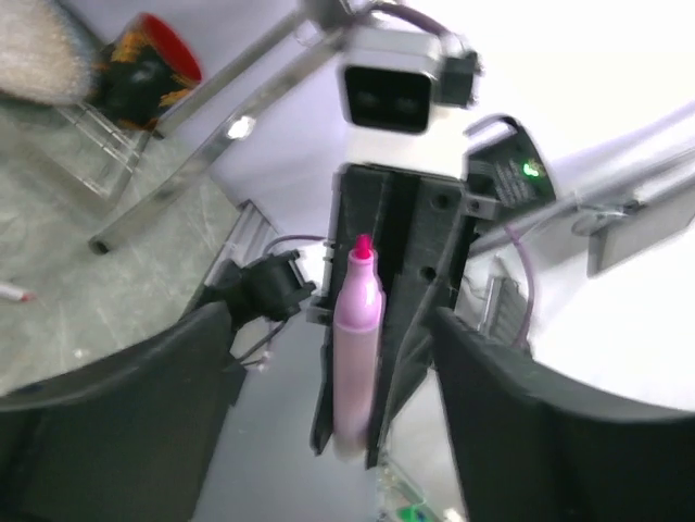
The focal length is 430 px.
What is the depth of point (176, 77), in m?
0.531
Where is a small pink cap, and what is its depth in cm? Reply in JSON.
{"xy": [363, 247], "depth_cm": 12.6}
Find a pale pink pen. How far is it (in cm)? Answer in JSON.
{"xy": [358, 314], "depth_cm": 13.2}
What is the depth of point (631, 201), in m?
0.645
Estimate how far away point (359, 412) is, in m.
0.156
